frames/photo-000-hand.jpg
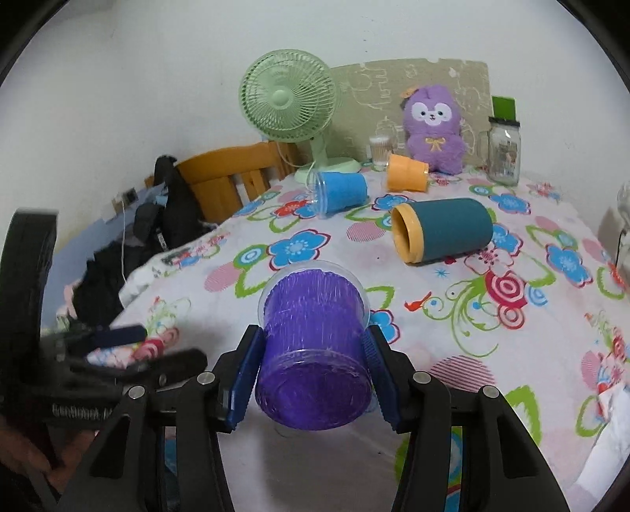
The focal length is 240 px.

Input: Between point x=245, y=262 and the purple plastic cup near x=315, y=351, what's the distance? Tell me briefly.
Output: Estimated: 25.4 centimeters.
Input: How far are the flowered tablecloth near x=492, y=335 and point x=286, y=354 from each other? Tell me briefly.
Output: Around 16.8 centimeters, point to point.
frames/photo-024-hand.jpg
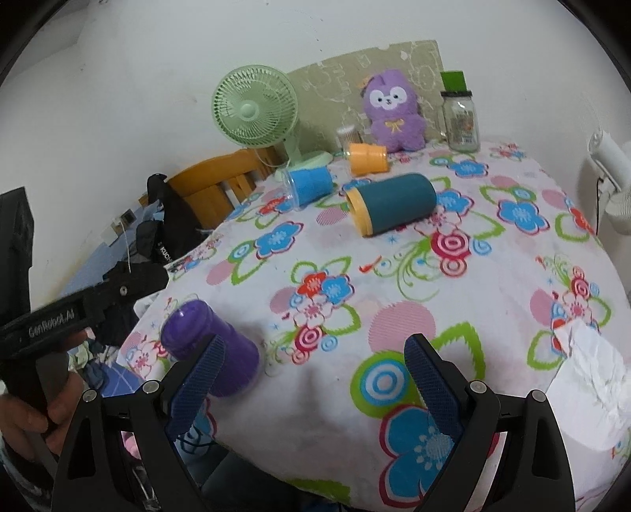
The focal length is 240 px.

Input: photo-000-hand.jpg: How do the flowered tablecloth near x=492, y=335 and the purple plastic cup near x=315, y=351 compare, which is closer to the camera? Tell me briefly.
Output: the purple plastic cup
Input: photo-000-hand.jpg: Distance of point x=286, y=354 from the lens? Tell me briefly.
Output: Roughly 9.2 centimeters from the viewpoint.
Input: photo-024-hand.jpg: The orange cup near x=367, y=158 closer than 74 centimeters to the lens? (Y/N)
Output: Y
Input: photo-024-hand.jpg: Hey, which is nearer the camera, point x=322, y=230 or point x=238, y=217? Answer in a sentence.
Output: Point x=322, y=230 is closer to the camera.
